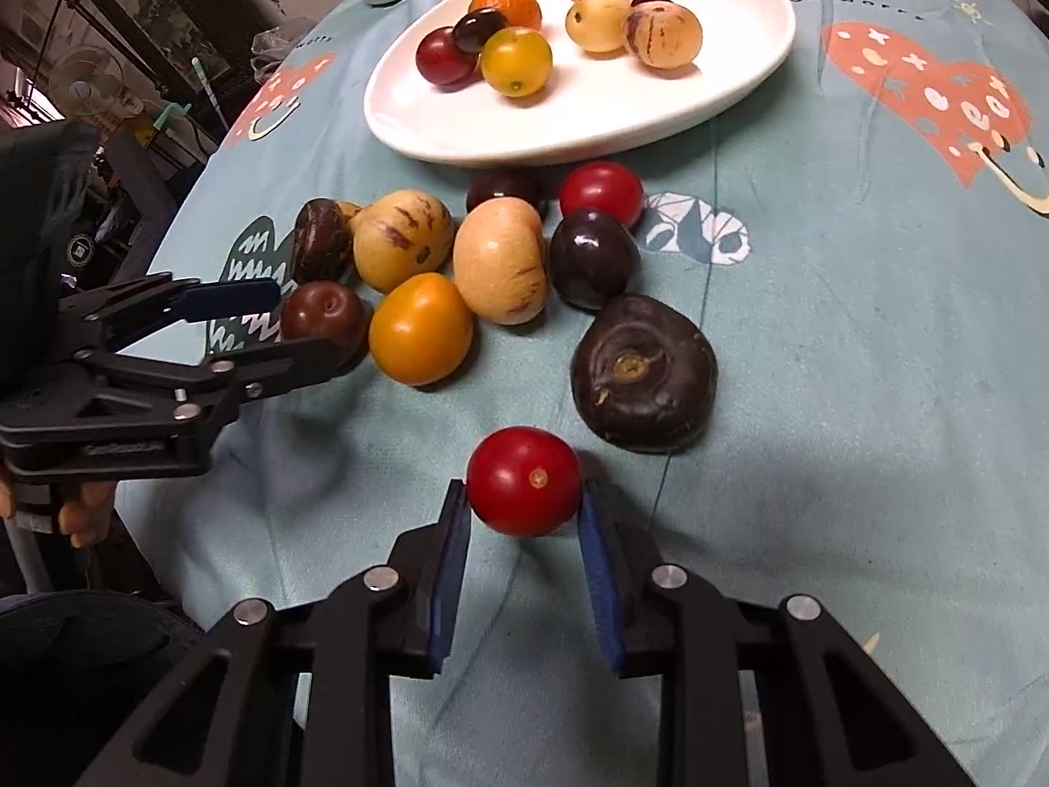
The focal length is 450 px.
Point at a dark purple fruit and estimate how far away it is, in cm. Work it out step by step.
Pixel: (591, 249)
Opposite edges: (552, 283), (627, 232)
Size in pixels = sqrt((627 - 552)^2 + (283 - 232)^2) = 91 px
Actual size: about 3.0 cm
Distance from the camera = focal length * actual size / size in pixels = 450 * 3.0 / 91 = 14.8 cm
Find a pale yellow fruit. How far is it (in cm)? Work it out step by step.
Pixel: (497, 259)
Opposite edges: (452, 267), (542, 257)
Size in pixels = sqrt((542 - 452)^2 + (267 - 257)^2) = 91 px
Actual size: about 3.0 cm
Distance from the camera = focal length * actual size / size in pixels = 450 * 3.0 / 91 = 14.8 cm
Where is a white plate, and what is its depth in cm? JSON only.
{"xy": [599, 107], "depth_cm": 18.8}
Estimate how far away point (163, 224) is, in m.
1.424
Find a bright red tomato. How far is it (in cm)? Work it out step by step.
Pixel: (522, 474)
Opposite edges: (466, 481), (581, 481)
Size in pixels = 581 - 466 = 115 px
Actual size: about 2.9 cm
Distance from the camera = focal length * actual size / size in pixels = 450 * 2.9 / 115 = 11.3 cm
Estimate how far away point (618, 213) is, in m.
0.151
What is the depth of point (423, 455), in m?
0.163
